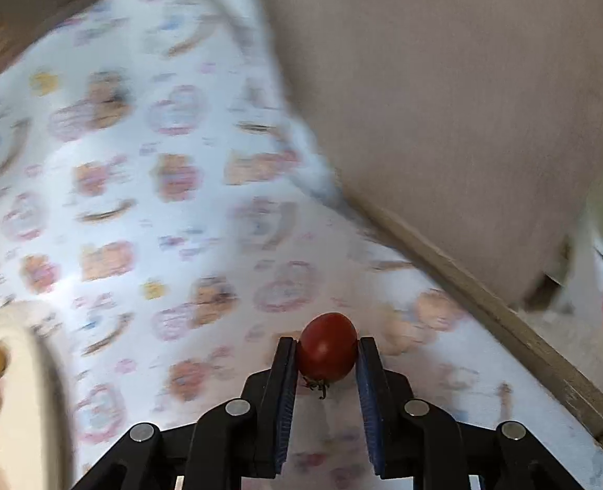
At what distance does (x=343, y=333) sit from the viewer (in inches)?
4.79

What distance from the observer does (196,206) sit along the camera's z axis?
21.5 centimetres

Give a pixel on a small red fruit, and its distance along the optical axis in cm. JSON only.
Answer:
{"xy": [327, 346], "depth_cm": 11.7}

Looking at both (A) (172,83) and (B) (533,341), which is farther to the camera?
(A) (172,83)

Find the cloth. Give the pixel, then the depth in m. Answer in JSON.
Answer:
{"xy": [128, 183], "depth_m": 0.188}

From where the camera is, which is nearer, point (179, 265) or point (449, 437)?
point (449, 437)

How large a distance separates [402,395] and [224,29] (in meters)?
0.213

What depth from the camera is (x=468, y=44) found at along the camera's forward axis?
78mm

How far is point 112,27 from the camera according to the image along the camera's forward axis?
12.9 centimetres

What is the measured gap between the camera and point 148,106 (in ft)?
0.572

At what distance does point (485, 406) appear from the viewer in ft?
0.347

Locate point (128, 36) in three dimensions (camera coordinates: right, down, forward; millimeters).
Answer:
(-104, -124, 139)

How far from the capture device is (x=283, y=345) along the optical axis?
0.114m

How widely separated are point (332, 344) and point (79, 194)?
18.5 centimetres

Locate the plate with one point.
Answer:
(39, 381)

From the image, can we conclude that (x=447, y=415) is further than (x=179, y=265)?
No

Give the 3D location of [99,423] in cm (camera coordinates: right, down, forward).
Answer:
(-10.9, 9.1, 12.5)

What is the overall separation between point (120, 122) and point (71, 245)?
0.302 feet

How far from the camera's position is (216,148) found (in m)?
0.213

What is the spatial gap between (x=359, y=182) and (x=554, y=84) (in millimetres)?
135
